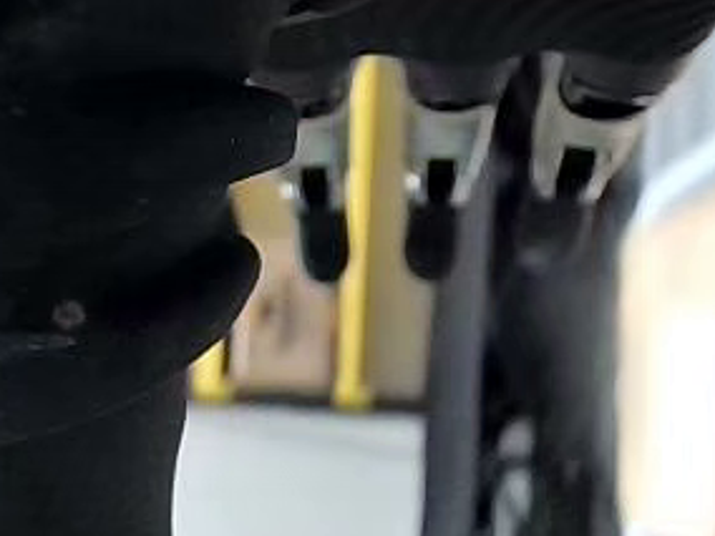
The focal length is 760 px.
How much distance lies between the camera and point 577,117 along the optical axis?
13.6 cm

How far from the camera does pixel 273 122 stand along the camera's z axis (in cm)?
6.8

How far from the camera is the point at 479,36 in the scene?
9.0cm

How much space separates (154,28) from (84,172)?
11 millimetres

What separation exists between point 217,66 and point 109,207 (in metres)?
0.014

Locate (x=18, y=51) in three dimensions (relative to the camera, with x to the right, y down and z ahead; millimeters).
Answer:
(-21, -13, 49)

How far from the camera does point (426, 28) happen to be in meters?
0.088

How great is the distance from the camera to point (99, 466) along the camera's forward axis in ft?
0.225

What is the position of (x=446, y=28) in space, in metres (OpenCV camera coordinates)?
(0.010, -0.026, 0.088)

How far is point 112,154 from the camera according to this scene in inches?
2.12

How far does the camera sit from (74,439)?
65mm

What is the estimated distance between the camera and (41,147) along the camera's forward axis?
51 millimetres

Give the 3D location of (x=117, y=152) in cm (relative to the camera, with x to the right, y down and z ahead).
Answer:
(-1.7, -0.8, 5.4)

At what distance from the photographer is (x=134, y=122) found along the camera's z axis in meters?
0.055

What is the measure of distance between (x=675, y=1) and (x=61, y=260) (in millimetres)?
70
